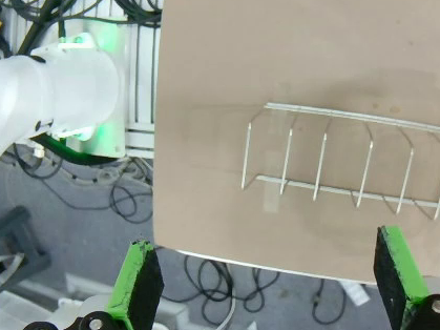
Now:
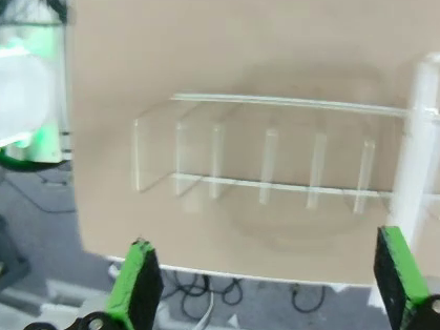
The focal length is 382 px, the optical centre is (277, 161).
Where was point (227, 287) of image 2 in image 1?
[249, 294]
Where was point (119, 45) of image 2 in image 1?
[214, 51]
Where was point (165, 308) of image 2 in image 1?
[185, 311]
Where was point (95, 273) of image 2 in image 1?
[117, 272]
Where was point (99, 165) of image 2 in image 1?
[181, 162]
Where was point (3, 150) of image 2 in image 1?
[63, 141]
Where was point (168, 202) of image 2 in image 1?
[248, 201]
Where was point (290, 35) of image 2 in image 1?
[376, 58]
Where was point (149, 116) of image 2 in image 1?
[239, 120]
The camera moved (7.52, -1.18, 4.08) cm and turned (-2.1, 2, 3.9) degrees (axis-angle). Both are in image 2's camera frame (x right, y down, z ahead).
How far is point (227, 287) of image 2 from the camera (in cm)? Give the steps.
In image 1: (249, 294)
Lens distortion: too large to triangulate
Estimated depth ~ 150.0 cm
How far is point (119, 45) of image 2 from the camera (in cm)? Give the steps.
In image 1: (214, 51)
Lens distortion: too large to triangulate
Estimated depth ~ 37.8 cm
